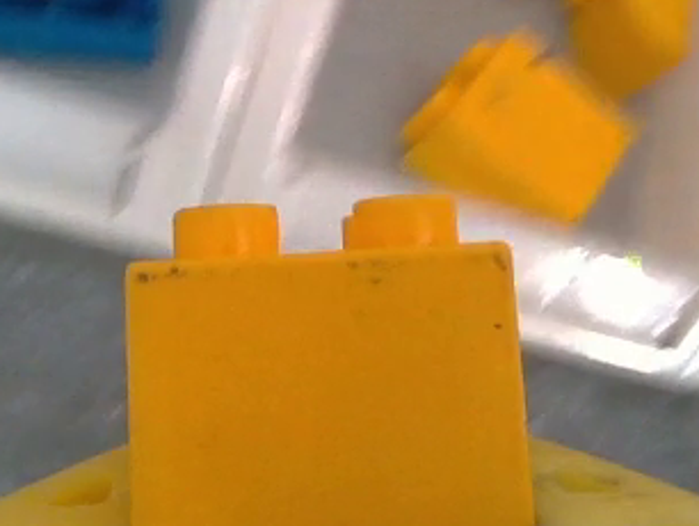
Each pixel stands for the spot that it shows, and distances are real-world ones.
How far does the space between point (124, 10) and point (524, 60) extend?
92 millimetres

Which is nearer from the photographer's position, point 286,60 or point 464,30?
point 286,60

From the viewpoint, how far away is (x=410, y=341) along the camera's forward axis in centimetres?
7.3

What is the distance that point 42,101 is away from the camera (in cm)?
16.4

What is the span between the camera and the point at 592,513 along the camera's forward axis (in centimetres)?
7.7

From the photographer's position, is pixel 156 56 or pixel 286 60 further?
pixel 156 56

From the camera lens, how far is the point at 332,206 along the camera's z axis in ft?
0.58

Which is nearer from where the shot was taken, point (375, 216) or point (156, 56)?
point (375, 216)

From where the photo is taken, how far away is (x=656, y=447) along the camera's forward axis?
23.4cm

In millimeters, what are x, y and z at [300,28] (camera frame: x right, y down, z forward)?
(-8, -40, 151)

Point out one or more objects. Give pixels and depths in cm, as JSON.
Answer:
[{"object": "upright yellow-orange brick", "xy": [323, 435], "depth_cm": 7.2}]

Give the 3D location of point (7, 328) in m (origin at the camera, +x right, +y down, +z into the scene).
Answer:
(-0.075, 0.014, 0.199)

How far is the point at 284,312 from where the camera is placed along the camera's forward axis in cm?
7.2

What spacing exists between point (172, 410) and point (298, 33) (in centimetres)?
9.5

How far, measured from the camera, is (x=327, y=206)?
177mm

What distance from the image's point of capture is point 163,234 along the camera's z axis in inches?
6.95

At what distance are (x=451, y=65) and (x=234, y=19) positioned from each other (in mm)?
100

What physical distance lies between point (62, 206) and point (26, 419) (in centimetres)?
5.2
